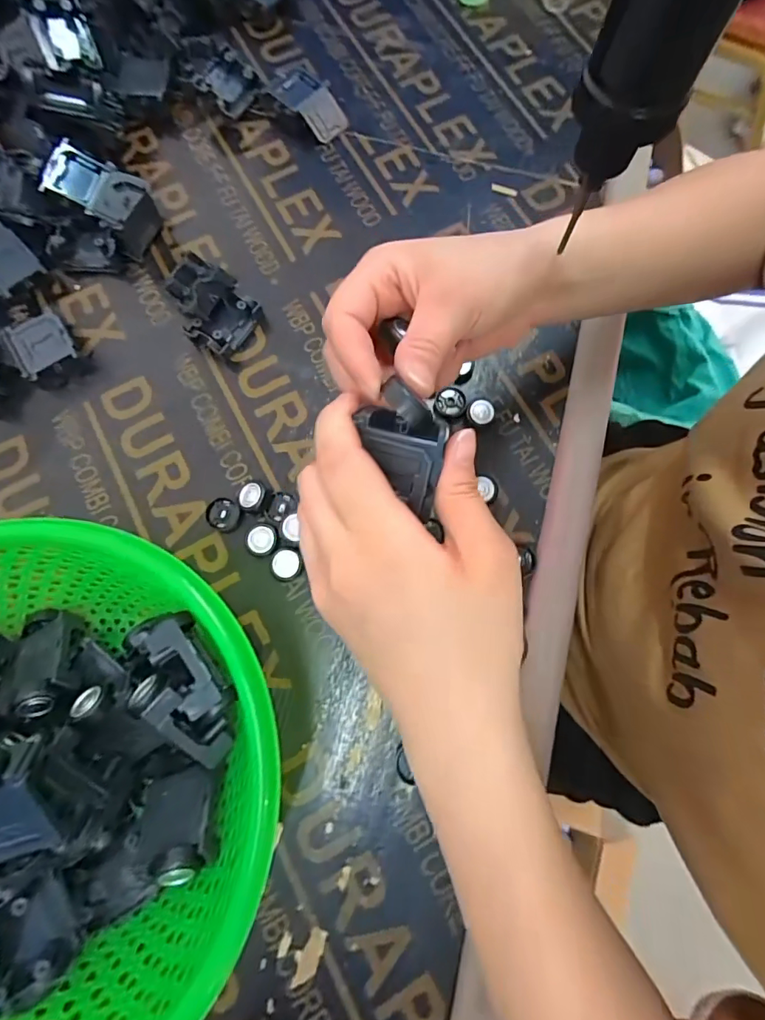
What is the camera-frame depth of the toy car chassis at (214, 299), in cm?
37.5
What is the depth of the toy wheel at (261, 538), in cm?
34.3
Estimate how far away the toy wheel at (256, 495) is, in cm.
34.9
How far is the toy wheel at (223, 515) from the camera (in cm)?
35.0
